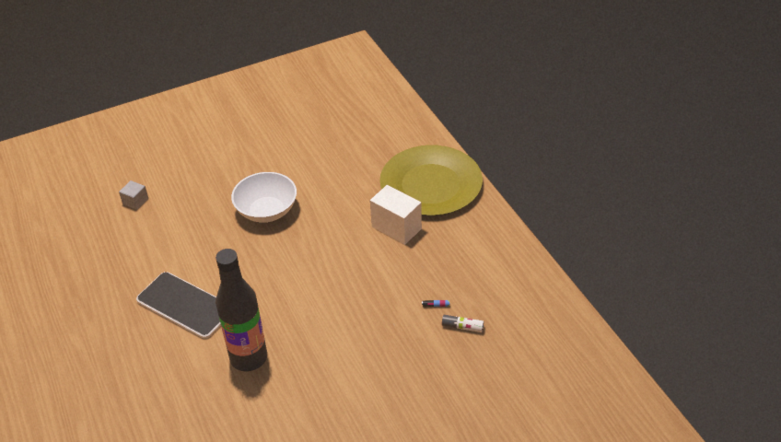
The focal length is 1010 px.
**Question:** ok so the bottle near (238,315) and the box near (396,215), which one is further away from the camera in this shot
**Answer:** The box

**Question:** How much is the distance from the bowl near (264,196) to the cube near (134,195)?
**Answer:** 0.23 m

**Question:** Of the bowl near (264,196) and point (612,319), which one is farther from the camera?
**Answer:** Point (612,319)

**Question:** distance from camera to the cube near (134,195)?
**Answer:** 1.80 m

